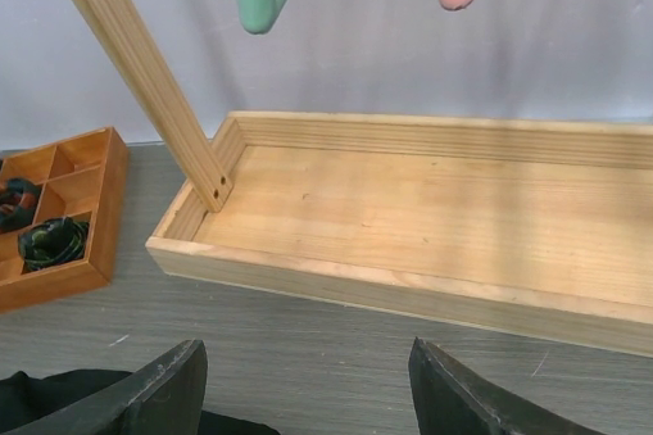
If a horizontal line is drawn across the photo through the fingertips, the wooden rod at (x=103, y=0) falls above it.
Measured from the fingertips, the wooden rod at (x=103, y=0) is 41.2 centimeters away.
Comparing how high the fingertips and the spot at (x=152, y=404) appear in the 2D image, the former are higher.
